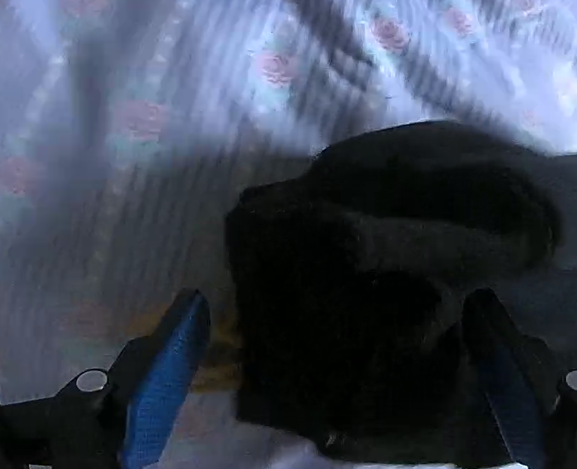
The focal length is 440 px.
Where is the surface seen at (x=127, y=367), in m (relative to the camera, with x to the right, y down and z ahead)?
(-0.034, 0.028, 0.084)

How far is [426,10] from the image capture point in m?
0.208

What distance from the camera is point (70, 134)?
0.539ft

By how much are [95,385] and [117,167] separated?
111mm

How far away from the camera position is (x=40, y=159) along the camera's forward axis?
161 millimetres

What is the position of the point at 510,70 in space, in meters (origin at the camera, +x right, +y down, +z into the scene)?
(0.132, -0.096, 0.222)

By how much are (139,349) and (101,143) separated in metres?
0.108

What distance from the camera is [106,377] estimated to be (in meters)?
0.080

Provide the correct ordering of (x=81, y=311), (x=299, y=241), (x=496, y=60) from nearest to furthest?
(x=299, y=241) → (x=81, y=311) → (x=496, y=60)

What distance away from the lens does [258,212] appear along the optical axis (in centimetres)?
15.5

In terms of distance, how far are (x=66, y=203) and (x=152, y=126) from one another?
0.049 metres

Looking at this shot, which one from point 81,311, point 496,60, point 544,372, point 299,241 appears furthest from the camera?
point 496,60

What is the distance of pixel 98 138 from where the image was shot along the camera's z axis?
0.167 metres

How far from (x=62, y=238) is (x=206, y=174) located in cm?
6.7

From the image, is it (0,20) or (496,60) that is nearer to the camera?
(0,20)

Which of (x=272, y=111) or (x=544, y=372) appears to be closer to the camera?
(x=544, y=372)

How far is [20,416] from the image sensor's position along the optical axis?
0.227 ft

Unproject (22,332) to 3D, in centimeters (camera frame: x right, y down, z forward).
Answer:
(-11.2, 4.4, 15.6)

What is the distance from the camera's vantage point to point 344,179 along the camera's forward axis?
0.523 feet

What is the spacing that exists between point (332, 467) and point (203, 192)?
140 mm

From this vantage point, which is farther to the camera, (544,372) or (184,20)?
(184,20)

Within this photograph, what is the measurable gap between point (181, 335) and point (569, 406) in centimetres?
8.4

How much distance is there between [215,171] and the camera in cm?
17.9
